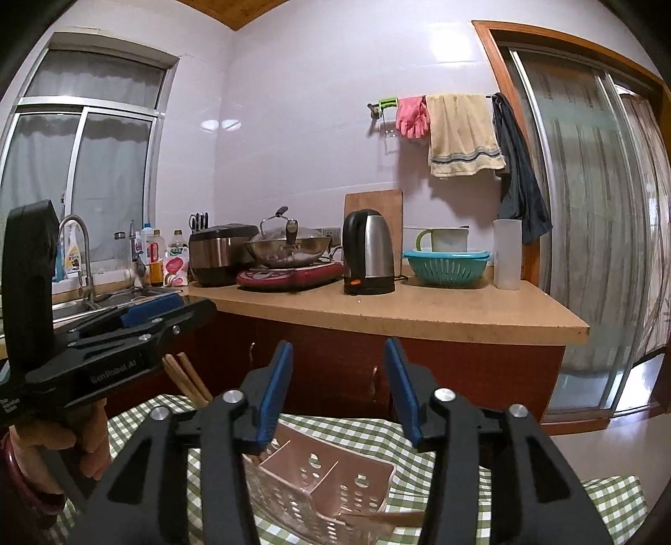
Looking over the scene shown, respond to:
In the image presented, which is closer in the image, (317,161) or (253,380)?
(253,380)

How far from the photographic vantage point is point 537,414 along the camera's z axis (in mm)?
376

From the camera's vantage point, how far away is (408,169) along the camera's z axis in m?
0.958

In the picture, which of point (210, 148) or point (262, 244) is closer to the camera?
point (262, 244)

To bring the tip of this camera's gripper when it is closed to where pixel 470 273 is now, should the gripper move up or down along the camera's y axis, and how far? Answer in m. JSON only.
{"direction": "up", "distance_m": 0.064}

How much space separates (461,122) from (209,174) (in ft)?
4.865

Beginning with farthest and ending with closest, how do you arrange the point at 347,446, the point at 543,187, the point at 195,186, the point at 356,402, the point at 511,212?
the point at 195,186
the point at 543,187
the point at 511,212
the point at 356,402
the point at 347,446

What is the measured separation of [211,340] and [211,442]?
2.791ft

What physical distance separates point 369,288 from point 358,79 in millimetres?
1042

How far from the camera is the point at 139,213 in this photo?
45.94 inches

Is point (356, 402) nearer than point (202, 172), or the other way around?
point (356, 402)

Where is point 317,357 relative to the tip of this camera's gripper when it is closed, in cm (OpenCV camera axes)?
(-4.9, 14.2, 46.6)

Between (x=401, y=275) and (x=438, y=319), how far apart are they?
1.693ft

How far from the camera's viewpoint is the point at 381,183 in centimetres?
102.2

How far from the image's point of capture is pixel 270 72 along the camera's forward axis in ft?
3.835

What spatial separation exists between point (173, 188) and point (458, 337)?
1.565 meters

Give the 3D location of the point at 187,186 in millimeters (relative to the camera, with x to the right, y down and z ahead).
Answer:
(-919, -590, 1302)

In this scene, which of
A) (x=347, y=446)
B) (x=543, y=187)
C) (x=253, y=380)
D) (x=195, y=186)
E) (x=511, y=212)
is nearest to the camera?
(x=253, y=380)

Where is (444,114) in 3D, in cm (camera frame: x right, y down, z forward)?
(40.6, -64.1, 76.7)

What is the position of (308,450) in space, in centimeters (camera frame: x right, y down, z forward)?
(-3.1, 18.0, 23.2)

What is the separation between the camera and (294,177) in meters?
1.200

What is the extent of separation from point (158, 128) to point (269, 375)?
68.85 inches

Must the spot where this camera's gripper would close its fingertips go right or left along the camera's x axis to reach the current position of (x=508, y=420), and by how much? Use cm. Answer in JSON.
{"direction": "right", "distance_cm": 5.7}

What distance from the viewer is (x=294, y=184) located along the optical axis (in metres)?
1.206

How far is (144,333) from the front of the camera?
0.105 metres

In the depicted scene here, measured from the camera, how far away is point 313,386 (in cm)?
62.0

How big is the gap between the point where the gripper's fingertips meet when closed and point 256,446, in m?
0.071
